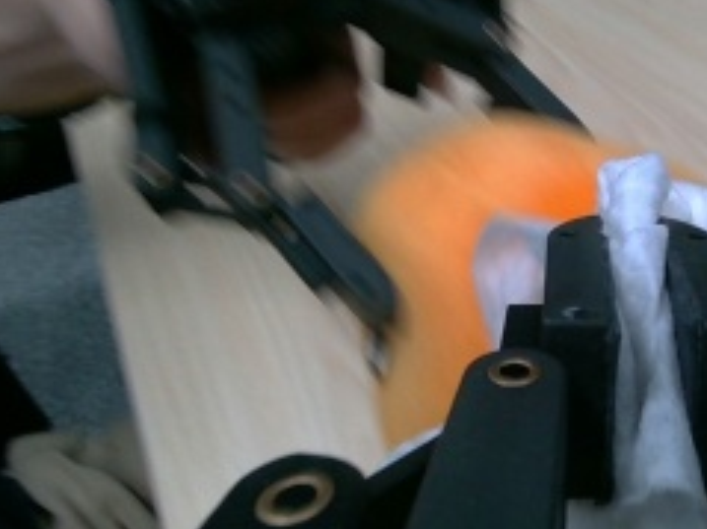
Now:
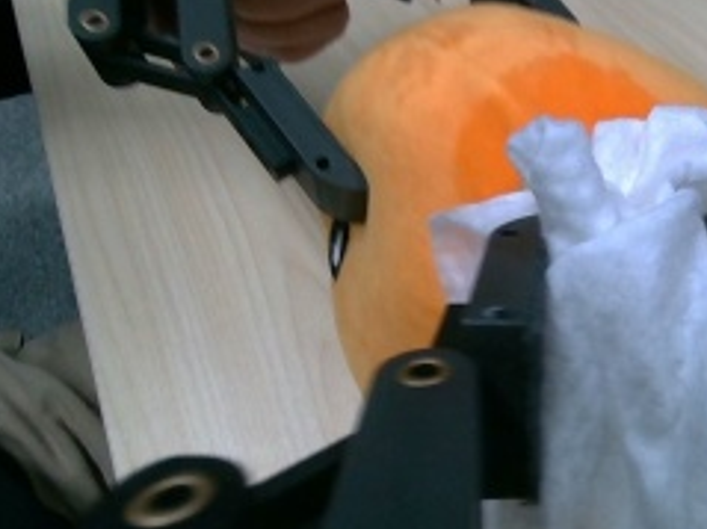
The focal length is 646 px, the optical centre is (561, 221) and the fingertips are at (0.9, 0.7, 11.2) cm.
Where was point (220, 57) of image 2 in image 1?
[257, 186]
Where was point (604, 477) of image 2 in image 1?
out of view
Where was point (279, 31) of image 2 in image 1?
[305, 142]
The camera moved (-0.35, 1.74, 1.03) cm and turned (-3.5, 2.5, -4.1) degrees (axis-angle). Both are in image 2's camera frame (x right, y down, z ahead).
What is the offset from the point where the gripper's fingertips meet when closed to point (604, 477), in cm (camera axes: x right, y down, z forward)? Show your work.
Same point in image 1: out of view, so can't triangulate
Estimated depth ≈ 7.7 cm
Right of the camera = (x - centre x) × depth / focal length = (604 - 561) × 7.7 / 646 = 0.5 cm
Down from the camera = (y - centre y) × depth / focal length = (477 - 221) × 7.7 / 646 = 3.1 cm
Offset = (right, down, depth) - fingertips = (0.5, 3.1, 7.7) - (0.9, 0.7, 11.2) = (-0.4, 2.4, -3.5) cm
Between the fingers? maybe
